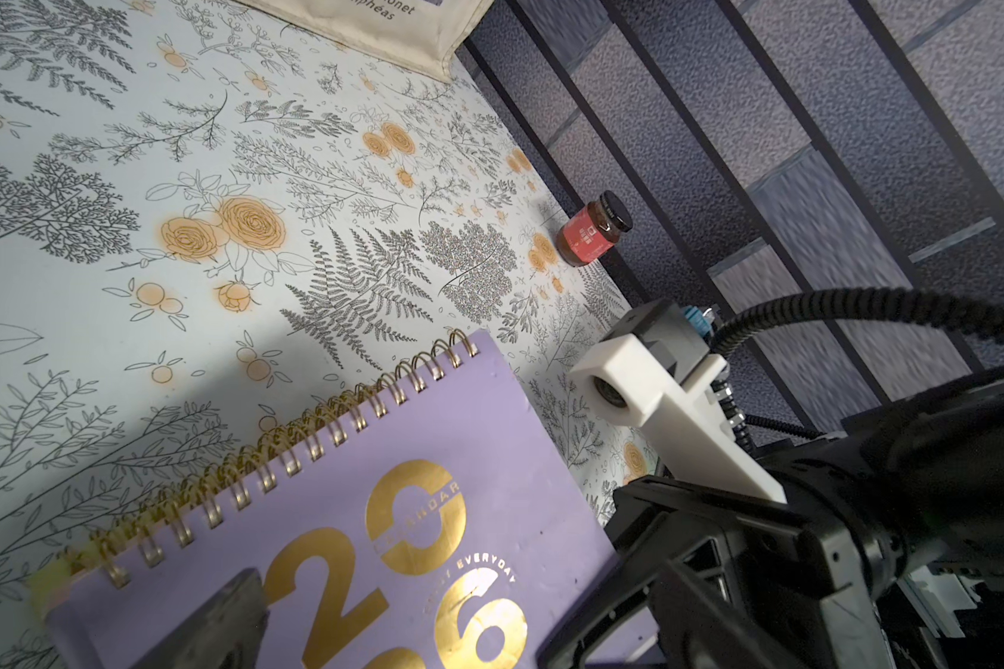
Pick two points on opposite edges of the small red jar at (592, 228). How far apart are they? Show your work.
True size ≈ 5.8 cm
Edges: (578, 213), (609, 248)
Size in pixels = √((609 − 578)² + (248 − 213)²) = 47 px
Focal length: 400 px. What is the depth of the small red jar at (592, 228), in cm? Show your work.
Distance = focal length × true size / size in pixels = 400 × 5.8 / 47 = 49.4 cm
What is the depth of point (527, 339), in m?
0.408
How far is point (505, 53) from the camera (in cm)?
65.5
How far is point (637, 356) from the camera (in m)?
0.163
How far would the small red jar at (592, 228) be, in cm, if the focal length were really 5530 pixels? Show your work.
Distance = focal length × true size / size in pixels = 5530 × 5.8 / 47 = 682.4 cm
